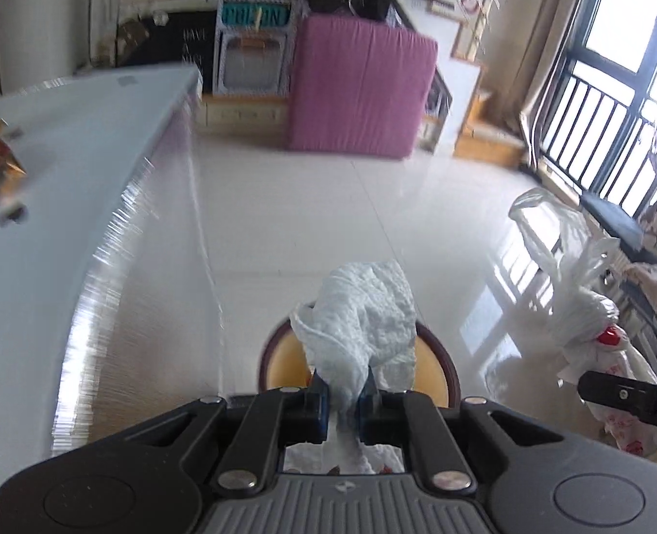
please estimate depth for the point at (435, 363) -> It's roughly 45.9 cm from the lens.
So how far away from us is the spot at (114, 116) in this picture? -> Somewhere near 29.6 cm.
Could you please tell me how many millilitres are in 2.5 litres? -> 2,500 millilitres
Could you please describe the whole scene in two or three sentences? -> A dark gripper is in the foreground of a bright room with a shiny, pale tiled floor, and a table with a clear plastic covering runs along the left side. A large pink fabric-covered object stands towards the back, near some wooden steps. On the right there are a white plastic bag and a tall window with dark railings.
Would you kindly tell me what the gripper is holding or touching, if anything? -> A crumpled white tissue or cloth
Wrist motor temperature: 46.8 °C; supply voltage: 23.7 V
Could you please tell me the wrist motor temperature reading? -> 46.8 °C
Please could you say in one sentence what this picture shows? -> It shows a view from a gripper in a bright indoor room with a glossy tiled floor, a table on one side and a railed window on the other.
